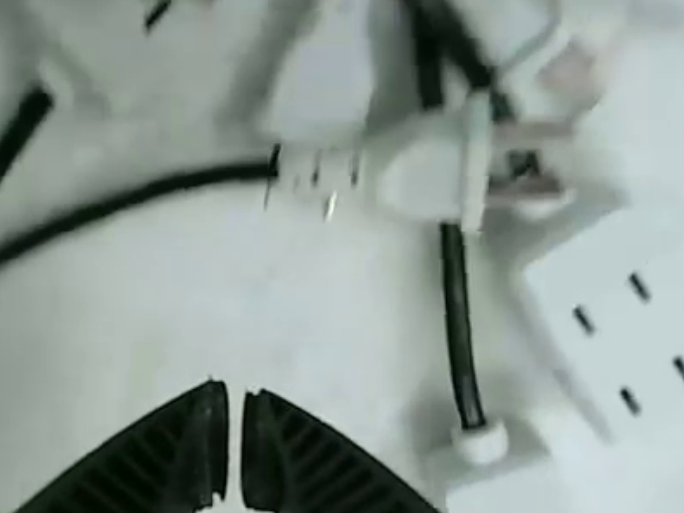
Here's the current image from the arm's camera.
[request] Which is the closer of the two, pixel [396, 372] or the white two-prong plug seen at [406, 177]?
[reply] The white two-prong plug seen at [406, 177].
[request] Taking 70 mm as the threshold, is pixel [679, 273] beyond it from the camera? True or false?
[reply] True.
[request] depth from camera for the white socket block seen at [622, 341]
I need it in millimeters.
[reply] 168 mm.
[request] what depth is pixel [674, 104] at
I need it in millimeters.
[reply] 167 mm.
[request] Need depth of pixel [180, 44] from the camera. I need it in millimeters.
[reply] 154 mm.
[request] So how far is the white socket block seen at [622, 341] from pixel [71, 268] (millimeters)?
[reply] 118 mm.
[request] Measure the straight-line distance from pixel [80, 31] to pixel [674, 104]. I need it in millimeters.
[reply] 116 mm.
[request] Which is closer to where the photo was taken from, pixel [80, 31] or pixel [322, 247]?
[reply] Pixel [80, 31].
